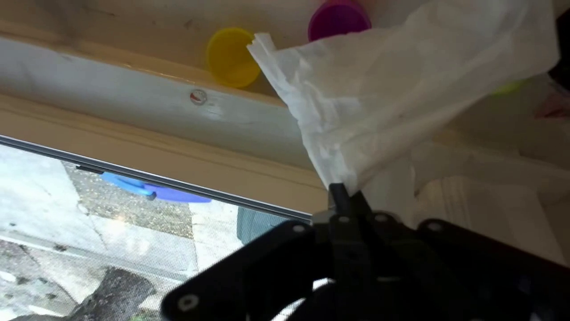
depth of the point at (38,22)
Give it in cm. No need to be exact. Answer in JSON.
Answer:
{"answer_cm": 40}
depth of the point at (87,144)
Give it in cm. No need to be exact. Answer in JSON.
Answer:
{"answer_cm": 37}
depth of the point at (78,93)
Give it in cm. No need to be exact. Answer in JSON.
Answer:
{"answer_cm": 37}
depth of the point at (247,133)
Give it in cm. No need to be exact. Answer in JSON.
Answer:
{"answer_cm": 37}
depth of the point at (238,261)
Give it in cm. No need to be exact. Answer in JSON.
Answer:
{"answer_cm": 10}
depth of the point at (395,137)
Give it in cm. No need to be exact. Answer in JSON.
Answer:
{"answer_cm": 16}
